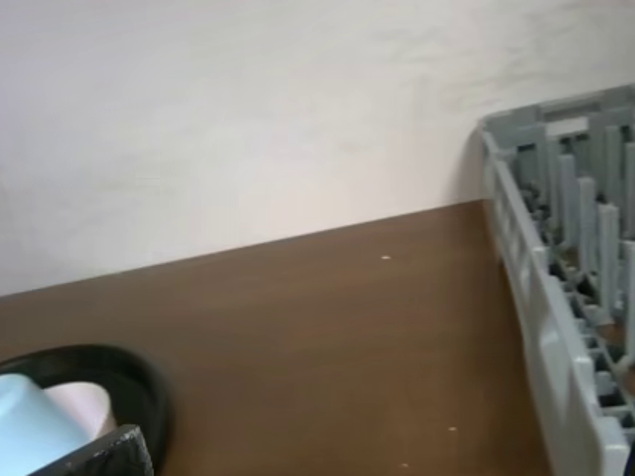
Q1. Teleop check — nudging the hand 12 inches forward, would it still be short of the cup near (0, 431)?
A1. no

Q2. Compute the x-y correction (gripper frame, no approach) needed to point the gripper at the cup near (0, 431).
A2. It's 0.221 meters to the left and 0.131 meters down.

